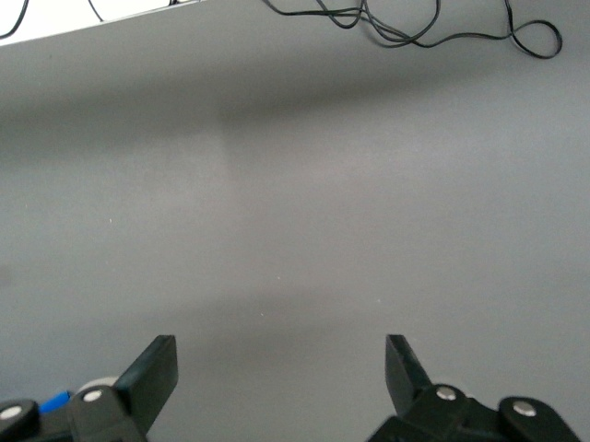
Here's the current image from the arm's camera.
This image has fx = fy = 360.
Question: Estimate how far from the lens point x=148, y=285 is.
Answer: From where the picture was taken, point x=148, y=285 is about 593 mm away.

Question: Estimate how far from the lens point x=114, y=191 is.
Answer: From where the picture was taken, point x=114, y=191 is about 585 mm away.

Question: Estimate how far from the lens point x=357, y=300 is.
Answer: From where the picture was taken, point x=357, y=300 is about 572 mm away.

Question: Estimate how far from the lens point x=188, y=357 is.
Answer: From where the picture was taken, point x=188, y=357 is about 597 mm away.

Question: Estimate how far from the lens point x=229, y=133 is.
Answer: From where the picture was taken, point x=229, y=133 is about 566 mm away.

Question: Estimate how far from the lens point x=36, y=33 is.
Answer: From where the picture was taken, point x=36, y=33 is about 584 mm away.

